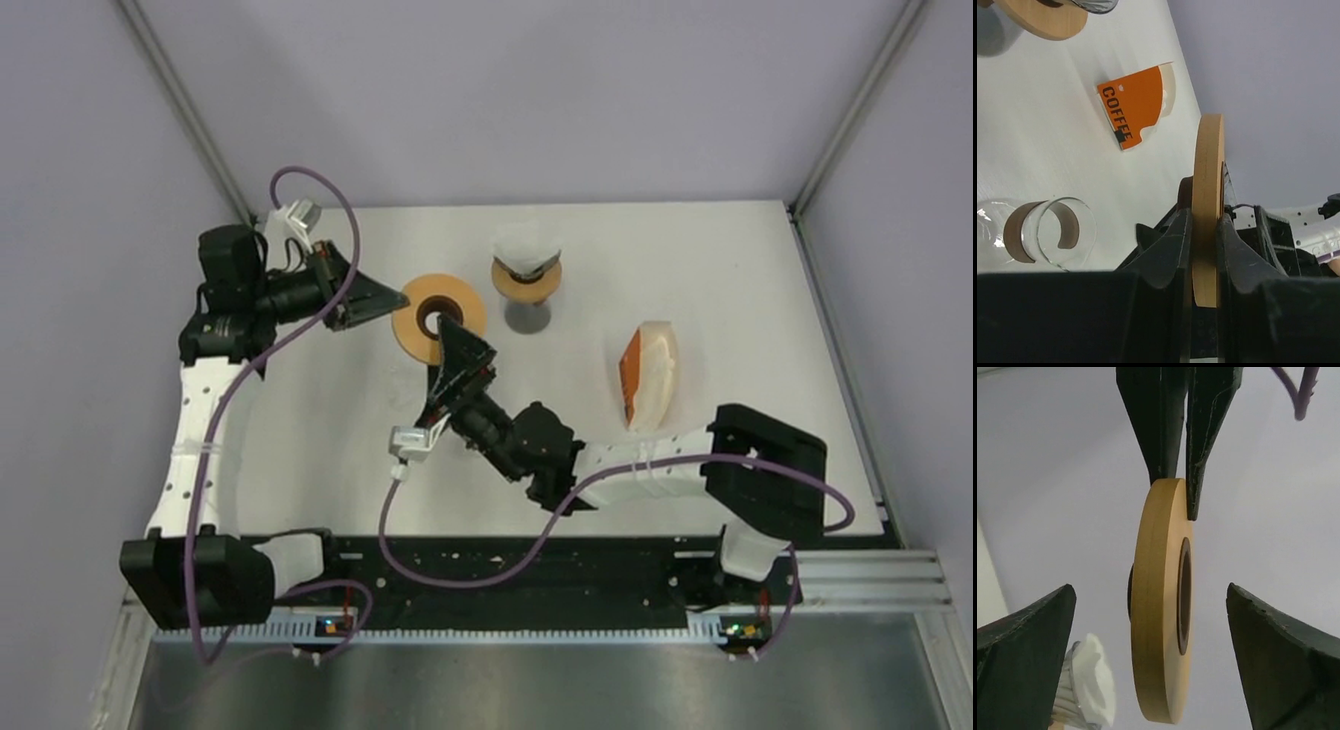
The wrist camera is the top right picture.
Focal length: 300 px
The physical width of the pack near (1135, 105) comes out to 13 cm.
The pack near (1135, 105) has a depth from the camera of 52 cm.
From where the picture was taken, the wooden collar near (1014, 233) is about 29 cm away.
